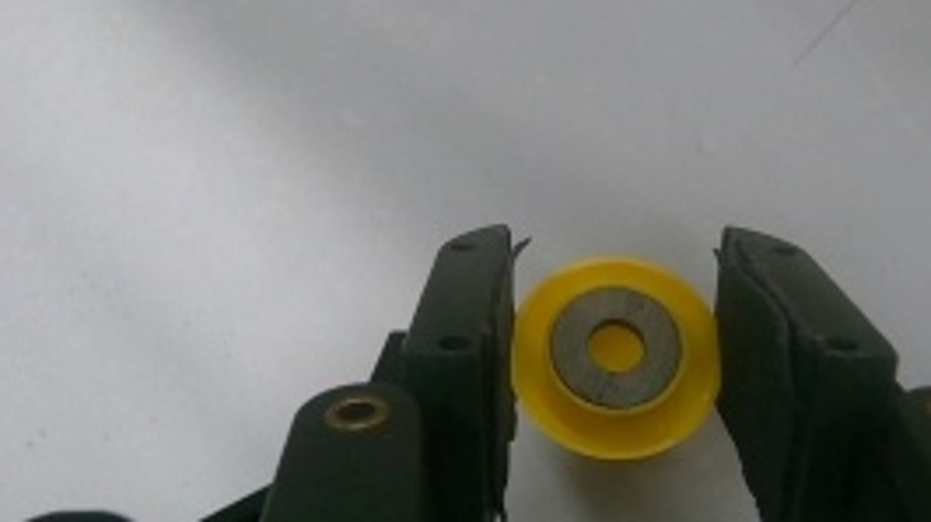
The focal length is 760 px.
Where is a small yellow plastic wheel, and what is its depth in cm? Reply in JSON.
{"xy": [614, 359], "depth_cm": 8.9}
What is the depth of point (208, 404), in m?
0.129
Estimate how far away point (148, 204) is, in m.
0.149
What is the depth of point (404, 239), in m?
0.143
